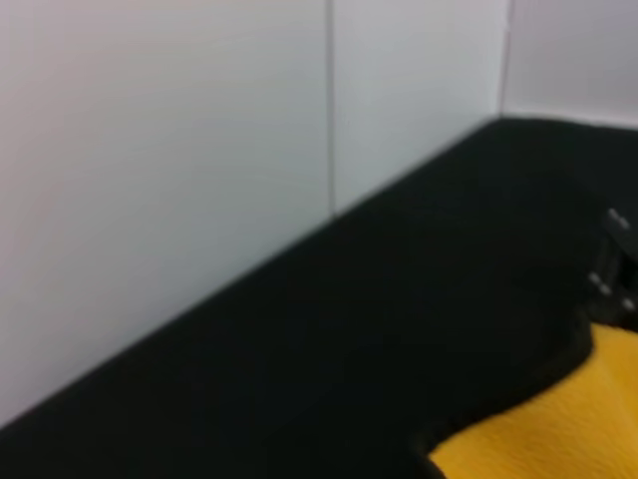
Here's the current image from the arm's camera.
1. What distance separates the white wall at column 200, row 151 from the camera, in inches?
about 16.7 in
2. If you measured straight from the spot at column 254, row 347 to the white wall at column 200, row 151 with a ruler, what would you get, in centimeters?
about 14.1 cm
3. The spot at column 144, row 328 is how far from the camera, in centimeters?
about 42.1 cm
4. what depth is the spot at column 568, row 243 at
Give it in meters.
about 0.509 m
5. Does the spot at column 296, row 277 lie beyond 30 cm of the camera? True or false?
true
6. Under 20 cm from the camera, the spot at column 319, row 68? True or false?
false
